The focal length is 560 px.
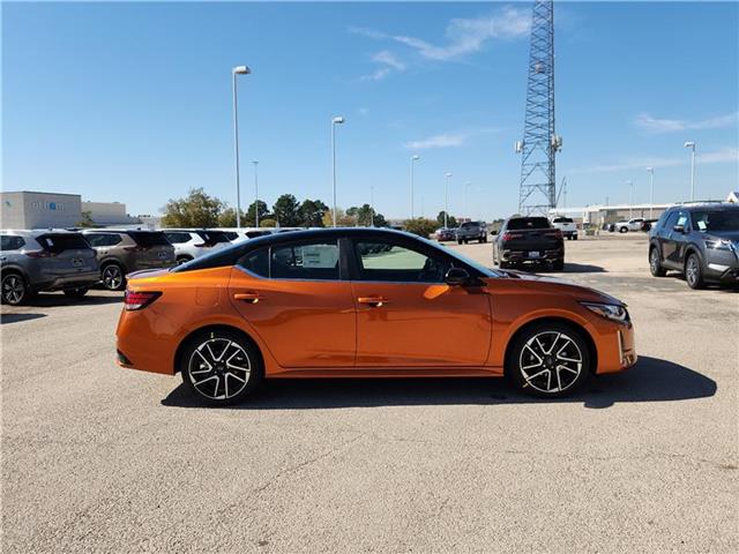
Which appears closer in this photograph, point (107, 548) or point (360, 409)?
point (107, 548)

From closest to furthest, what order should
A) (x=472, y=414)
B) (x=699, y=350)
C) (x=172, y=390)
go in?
(x=472, y=414), (x=172, y=390), (x=699, y=350)

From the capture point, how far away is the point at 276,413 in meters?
4.69

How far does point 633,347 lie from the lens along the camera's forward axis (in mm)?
5051

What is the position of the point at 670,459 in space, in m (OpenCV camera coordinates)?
(2.00, 1.22, 3.69)

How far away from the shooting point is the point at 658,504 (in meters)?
3.12

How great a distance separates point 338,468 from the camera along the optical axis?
3.65 metres

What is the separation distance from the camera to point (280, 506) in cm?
318

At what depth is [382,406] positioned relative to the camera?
15.8 feet

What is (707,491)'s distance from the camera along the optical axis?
10.7 ft

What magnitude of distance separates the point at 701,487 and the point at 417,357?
2.22 meters

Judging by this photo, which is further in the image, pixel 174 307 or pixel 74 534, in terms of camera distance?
pixel 174 307

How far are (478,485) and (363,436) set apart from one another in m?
1.06

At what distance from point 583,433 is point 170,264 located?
44.5 ft

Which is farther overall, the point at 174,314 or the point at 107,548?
the point at 174,314

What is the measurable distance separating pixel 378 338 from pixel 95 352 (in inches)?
170

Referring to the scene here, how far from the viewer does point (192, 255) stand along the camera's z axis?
700 inches

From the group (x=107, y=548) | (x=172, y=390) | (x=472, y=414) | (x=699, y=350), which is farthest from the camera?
(x=699, y=350)

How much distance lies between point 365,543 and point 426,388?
2560mm

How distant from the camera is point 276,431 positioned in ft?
14.1

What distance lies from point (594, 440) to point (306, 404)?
236 cm

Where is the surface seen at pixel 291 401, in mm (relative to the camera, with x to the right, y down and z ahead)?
(-703, 1119, 5012)

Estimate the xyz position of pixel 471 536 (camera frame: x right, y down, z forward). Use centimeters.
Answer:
(52, 133, 285)
